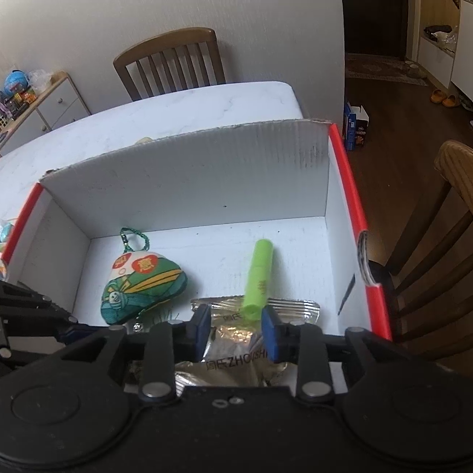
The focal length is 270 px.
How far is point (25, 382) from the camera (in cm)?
4.6
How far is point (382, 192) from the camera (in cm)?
115.4
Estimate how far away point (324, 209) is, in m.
0.25
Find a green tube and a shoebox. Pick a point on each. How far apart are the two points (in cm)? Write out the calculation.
Green tube: pixel (260, 271), depth ≈ 19.6 cm
Shoebox: pixel (207, 193), depth ≈ 23.9 cm
Gap in the image plane ≈ 8.0 cm
Depth gap = 23.9 − 19.6 = 4.3 cm
Total distance = √(gap in the image plane² + depth gap²) = √(8.0² + 4.3²) = 9.1 cm
